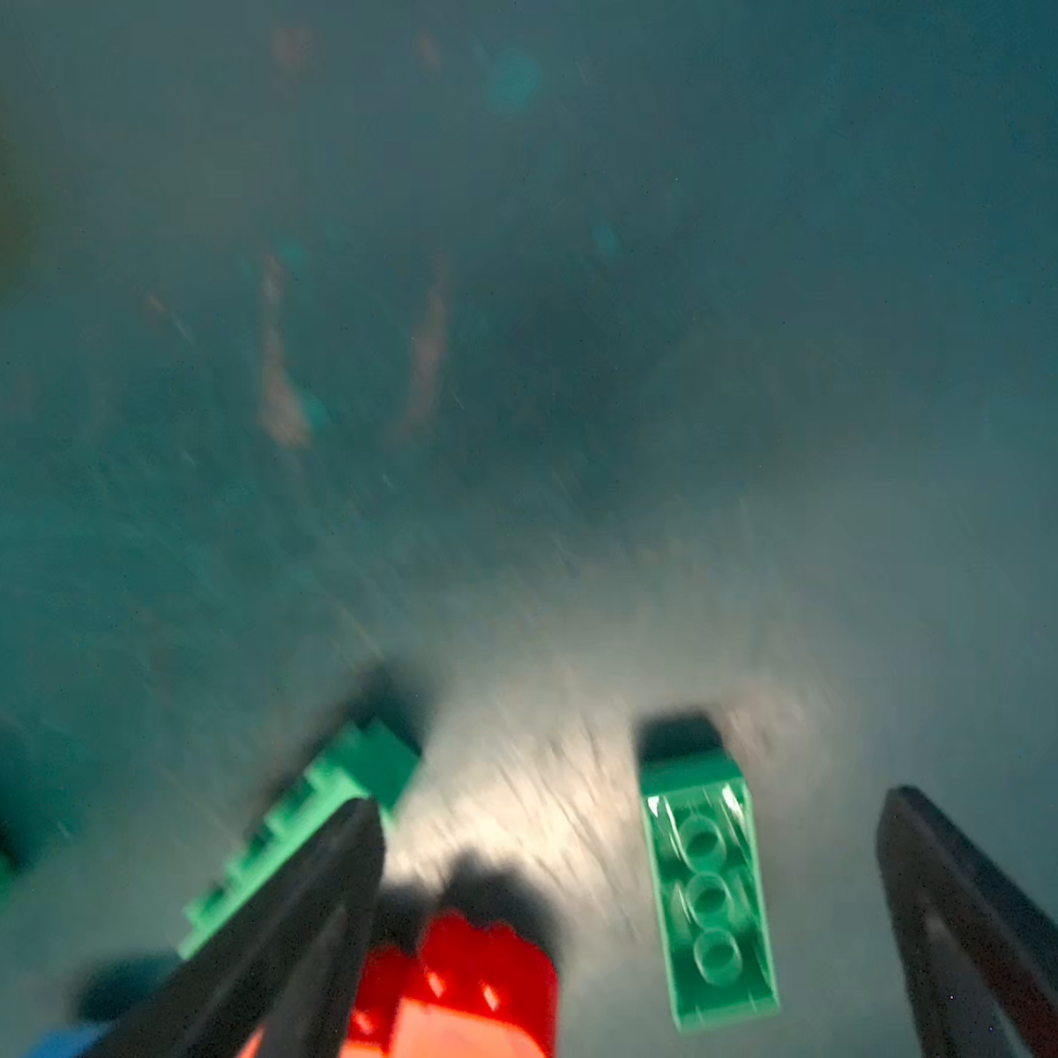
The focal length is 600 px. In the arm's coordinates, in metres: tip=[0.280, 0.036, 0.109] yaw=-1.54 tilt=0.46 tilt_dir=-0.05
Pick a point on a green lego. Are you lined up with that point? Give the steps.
Green lego: pixel (699, 817)
Where the gripper would land: (589, 656)
Offset right in the picture ≈ 0.034 m
Offset up in the picture ≈ -0.044 m
Picture right, in the arm's axes = (cos(yaw), sin(yaw)) = (cos(-1.54), sin(-1.54)) = (0.031, -1.000)
Picture up, in the arm's axes = (-sin(yaw), cos(yaw)) = (1.000, 0.031)
Move = offset right * picture right + offset up * picture up = 0.034 * (0.031, -1.000) + (-0.044) * (1.000, 0.031) = (-0.043, -0.035) m
New position = tip + move = (0.280, 0.036) + (-0.043, -0.035) = (0.237, 0.001) m
Distance to move = sqrt((-0.043)^2 + (-0.035)^2) = 0.055 m
Lined up (within 0.02 m)? 0.055 >= 0.02, so no
